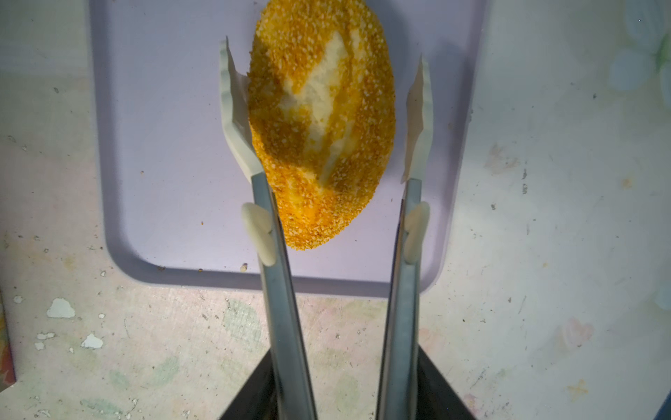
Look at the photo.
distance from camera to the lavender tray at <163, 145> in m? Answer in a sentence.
The lavender tray at <163, 145> sits 0.179 m from the camera.
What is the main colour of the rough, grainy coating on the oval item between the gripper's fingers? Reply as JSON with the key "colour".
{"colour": "orange"}
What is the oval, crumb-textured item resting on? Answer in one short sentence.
The oval item is resting on a tray.
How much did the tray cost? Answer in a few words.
Can't tell from the photo.
